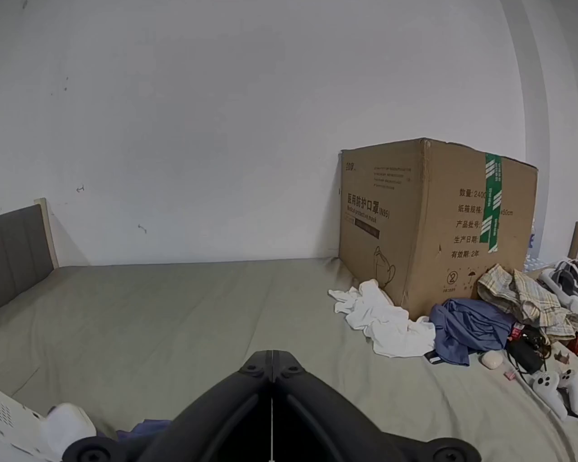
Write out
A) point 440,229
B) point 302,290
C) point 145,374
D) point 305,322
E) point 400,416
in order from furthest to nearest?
point 302,290, point 305,322, point 440,229, point 145,374, point 400,416

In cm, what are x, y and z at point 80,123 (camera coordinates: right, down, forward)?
(-100.0, -55.0, 91.5)

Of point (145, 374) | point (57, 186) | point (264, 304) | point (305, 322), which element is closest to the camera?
point (145, 374)

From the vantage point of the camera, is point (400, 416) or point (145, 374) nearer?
point (400, 416)

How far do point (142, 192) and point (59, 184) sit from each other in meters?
0.52

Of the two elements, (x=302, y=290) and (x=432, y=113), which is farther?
(x=432, y=113)

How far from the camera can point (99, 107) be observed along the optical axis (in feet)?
3.01

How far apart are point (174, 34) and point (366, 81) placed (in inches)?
36.09

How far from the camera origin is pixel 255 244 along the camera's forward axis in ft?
3.85

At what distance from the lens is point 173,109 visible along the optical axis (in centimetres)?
98.5

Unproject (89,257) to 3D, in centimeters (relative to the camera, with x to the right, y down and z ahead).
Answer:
(-103.2, 12.0, 106.5)

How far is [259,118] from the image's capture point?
1.05 metres

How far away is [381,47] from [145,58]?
1119 millimetres

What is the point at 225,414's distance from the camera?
0.06m

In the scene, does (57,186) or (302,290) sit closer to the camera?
(302,290)

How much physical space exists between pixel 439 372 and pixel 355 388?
203 millimetres

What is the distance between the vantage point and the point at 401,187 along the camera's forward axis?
65.2 centimetres

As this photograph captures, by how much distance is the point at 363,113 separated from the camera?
3.601 feet

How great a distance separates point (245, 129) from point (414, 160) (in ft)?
2.41

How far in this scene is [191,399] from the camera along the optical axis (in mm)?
387

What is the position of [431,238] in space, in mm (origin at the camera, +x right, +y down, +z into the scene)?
(357, 13, 587)

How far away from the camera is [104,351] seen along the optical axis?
477 mm

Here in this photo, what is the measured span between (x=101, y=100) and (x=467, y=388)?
1.67 metres
